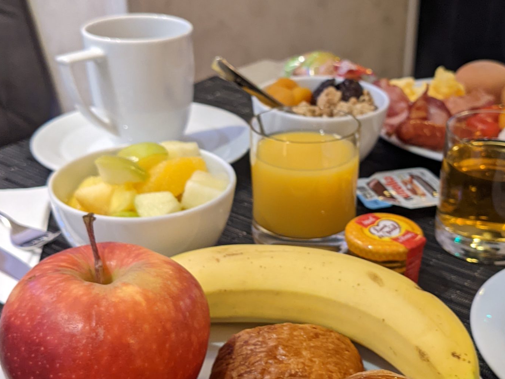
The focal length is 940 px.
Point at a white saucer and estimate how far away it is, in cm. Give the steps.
Position in the image: (94, 138)
Edge pixels: (29, 142), (248, 130)
Span in pixels = sqrt((248 - 29)**2 + (142 - 130)**2) = 219 px
True span ~ 15.8 cm
Distance = focal length * true span / span in pixels = 940 * 15.8 / 219 = 67.8 cm
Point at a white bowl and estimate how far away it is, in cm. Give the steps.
Position in the image: (142, 228)
Edge pixels: (51, 204), (226, 221)
Span in pixels = sqrt((226 - 51)**2 + (221 - 204)**2) = 176 px
True span ~ 9.6 cm
Distance = focal length * true span / span in pixels = 940 * 9.6 / 176 = 51.3 cm
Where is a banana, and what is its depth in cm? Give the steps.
Position in the image: (343, 310)
Edge pixels: (178, 255), (477, 366)
Span in pixels = sqrt((477 - 178)**2 + (366 - 255)**2) = 319 px
True span ~ 16.0 cm
Distance = focal length * true span / span in pixels = 940 * 16.0 / 319 = 47.1 cm
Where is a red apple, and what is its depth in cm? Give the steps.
Position in the image: (104, 341)
Edge pixels: (0, 352), (209, 329)
Span in pixels = sqrt((209 - 0)**2 + (352 - 329)**2) = 210 px
True span ~ 8.9 cm
Distance = focal length * true span / span in pixels = 940 * 8.9 / 210 = 39.8 cm
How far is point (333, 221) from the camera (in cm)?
55.5
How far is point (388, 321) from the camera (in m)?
0.452
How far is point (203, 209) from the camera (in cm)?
51.3
